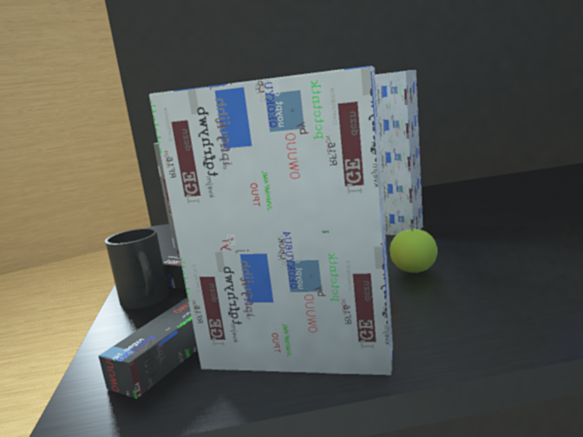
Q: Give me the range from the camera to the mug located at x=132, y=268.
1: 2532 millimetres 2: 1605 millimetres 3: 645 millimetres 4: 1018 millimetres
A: 3: 645 millimetres
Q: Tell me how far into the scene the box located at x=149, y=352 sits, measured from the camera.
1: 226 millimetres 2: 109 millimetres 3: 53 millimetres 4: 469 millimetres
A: 4: 469 millimetres
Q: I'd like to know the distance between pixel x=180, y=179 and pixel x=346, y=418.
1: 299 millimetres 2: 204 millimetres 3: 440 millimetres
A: 1: 299 millimetres
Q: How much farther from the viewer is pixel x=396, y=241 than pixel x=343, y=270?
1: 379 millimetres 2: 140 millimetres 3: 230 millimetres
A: 3: 230 millimetres
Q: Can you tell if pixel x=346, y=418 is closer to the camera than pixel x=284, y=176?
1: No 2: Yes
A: 2: Yes
